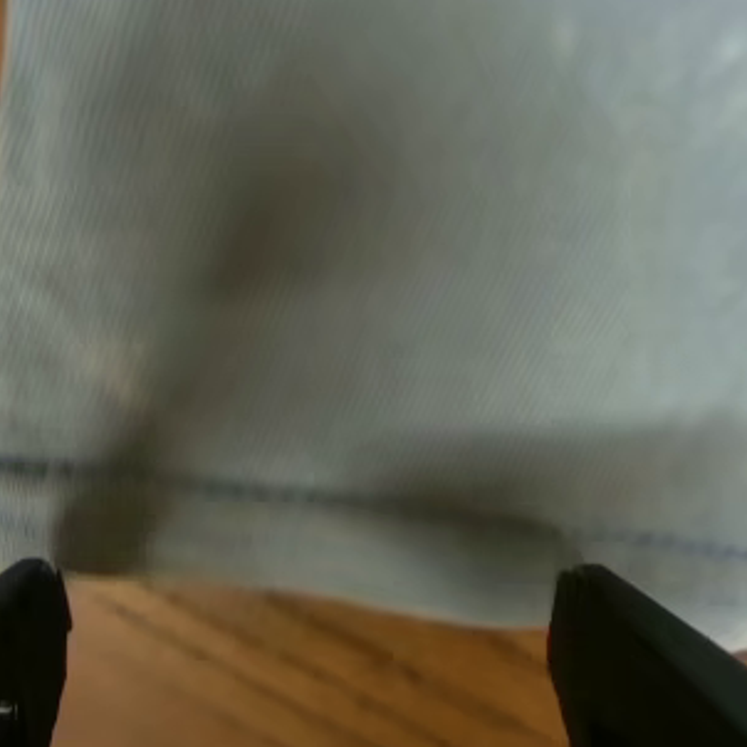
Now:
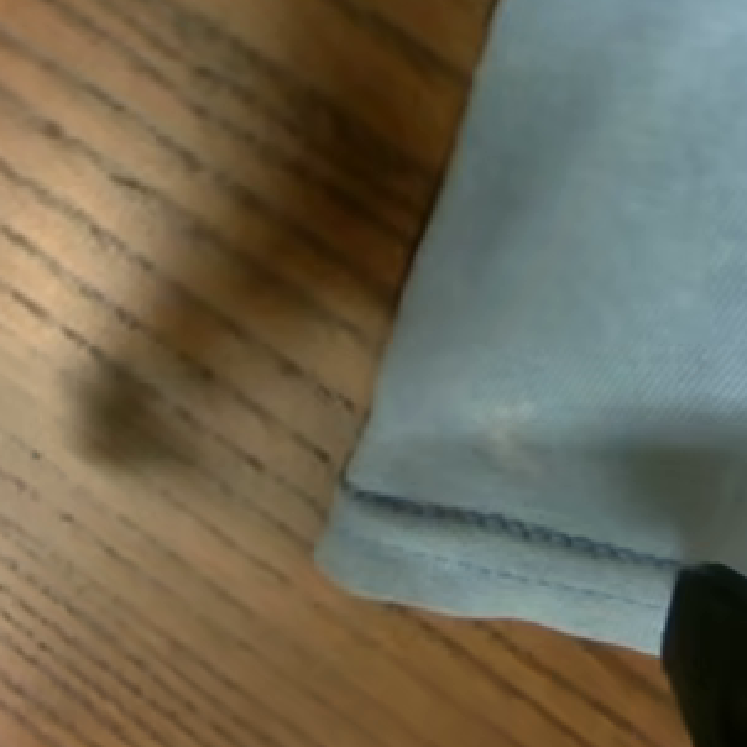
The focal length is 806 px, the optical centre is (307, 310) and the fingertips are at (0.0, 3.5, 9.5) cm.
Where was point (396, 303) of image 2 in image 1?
out of view
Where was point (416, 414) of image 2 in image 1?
[16, 361]
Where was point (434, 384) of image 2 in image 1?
[30, 326]
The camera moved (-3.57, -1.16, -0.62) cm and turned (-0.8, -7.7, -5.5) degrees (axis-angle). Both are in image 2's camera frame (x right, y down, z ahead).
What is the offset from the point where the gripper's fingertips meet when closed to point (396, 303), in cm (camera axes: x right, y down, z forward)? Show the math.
Match in image 1: out of view, so can't triangulate
Depth by eye ≈ 10.1 cm
Right of the camera = (x − centre x) × depth ÷ focal length = (396 − 307) × 10.1 ÷ 806 = 1.1 cm
Down from the camera = (y − centre y) × depth ÷ focal length = (303 − 310) × 10.1 ÷ 806 = -0.1 cm
From the fingertips = (right, down, depth) − fingertips = (1.1, -0.1, 10.1) − (0.0, 3.5, 9.5) = (1.1, -3.6, 0.6) cm
Is that point where the fingertips would close? no
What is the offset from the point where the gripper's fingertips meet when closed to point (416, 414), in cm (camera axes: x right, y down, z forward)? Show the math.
Match in image 1: (16, 361)
Lens distortion: small
With the camera's turn undone = (16, 361) rotated by (0.8, 7.7, 5.5) degrees = (131, 326)
Disparity in x = 131 − 416 = -285 px
Pixels from centre = 131 − 307 = -176 px
Depth = (focal length × move right − pixels from centre × move ahead) ÷ disparity = (806 × (-3.57) − (-176) × (-0.62)) ÷ (-285) = (-2877.42 − 109.12) ÷ (-285) = -2986.54 ÷ (-285) = 10.5 cm
Right of the camera = (x − centre x) × depth ÷ focal length = (416 − 307) × 10.5 ÷ 806 = 1.4 cm
Down from the camera = (y − centre y) × depth ÷ focal length = (414 − 310) × 10.5 ÷ 806 = 1.4 cm
From the fingertips = (right, down, depth) − fingertips = (1.4, 1.4, 10.5) − (0.0, 3.5, 9.5) = (1.4, -2.1, 1.0) cm
Is that point where the fingertips would close? no
